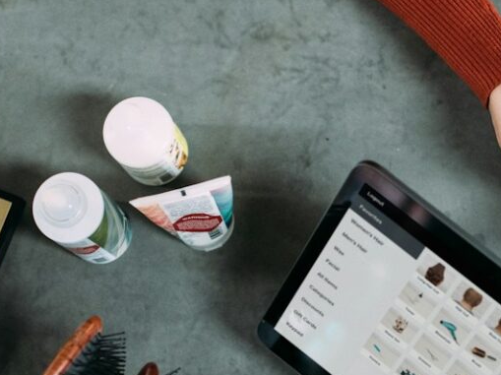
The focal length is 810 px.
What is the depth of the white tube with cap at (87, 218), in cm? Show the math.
Edges: (43, 182), (119, 258)
True size: about 9.7 cm
Size in pixels = sqrt((119 - 43)^2 + (258 - 182)^2) = 107 px
Distance = focal length * true size / size in pixels = 810 * 9.7 / 107 = 73.4 cm
